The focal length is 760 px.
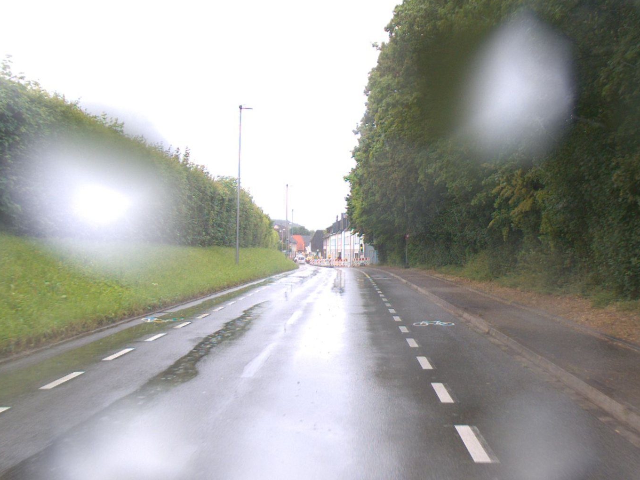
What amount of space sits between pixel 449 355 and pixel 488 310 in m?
6.12

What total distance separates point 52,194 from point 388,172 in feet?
61.7

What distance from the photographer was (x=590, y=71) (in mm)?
12360

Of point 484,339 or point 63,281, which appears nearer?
point 484,339

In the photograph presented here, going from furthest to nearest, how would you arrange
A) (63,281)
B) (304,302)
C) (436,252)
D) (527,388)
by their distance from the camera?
(436,252) > (304,302) > (63,281) > (527,388)

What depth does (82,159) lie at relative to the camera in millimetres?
21863

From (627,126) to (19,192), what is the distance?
13389 mm

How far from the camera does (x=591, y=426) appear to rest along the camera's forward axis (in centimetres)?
637

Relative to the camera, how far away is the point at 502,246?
25.5 meters

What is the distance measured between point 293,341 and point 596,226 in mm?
7417

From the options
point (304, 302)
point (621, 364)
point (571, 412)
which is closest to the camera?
point (571, 412)

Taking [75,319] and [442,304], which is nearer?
[75,319]

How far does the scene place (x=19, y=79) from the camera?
17.8 m

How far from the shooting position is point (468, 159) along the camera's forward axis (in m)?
25.2

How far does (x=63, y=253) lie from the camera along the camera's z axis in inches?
697

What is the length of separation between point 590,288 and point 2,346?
12072 millimetres

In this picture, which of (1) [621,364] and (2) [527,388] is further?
(1) [621,364]

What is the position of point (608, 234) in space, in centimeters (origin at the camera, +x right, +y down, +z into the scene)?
(583, -10, 1501)

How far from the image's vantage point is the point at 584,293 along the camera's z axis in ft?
54.2

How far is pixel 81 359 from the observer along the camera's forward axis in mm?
13368

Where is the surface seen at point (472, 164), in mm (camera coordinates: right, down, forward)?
(4754, -2252, 23437)

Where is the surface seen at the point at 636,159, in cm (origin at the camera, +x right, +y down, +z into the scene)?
(495, -121, 1156)

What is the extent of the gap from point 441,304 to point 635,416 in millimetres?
12998
